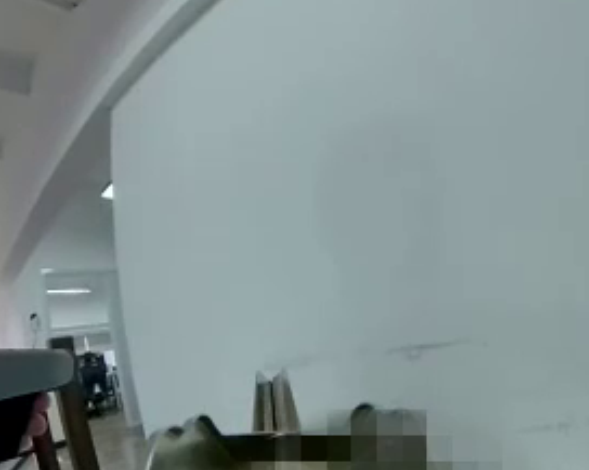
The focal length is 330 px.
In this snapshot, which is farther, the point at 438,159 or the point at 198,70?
the point at 198,70

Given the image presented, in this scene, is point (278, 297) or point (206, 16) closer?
point (278, 297)

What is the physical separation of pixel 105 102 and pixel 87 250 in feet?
12.229

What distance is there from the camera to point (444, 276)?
1.620 ft

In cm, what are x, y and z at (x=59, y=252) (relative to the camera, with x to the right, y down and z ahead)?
(-324.7, 13.1, 397.8)

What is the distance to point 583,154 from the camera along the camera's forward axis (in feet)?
1.285

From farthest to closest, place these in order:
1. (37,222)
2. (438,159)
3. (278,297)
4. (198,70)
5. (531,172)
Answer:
(37,222) → (198,70) → (278,297) → (438,159) → (531,172)

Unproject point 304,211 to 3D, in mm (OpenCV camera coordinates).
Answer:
(20, -49, 673)

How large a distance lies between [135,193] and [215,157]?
43.3cm

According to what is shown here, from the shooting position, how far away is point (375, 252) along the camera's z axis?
1.871ft

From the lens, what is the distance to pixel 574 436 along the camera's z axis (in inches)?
12.95

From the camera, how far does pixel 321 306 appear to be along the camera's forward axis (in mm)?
622

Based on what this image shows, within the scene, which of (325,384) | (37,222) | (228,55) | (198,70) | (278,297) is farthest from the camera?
(37,222)

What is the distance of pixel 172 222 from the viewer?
37.36 inches

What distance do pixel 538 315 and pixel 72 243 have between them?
5082 mm

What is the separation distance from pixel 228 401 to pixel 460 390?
55.8 cm

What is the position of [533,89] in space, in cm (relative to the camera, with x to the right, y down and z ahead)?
(37.6, -24.8, 44.3)

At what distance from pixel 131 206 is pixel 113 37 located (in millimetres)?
894

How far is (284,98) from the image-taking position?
2.438 feet

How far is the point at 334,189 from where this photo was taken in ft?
2.093

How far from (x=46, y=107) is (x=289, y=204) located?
2.345 metres

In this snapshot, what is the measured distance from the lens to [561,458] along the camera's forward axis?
33.0cm

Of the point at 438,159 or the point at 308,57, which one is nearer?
the point at 438,159
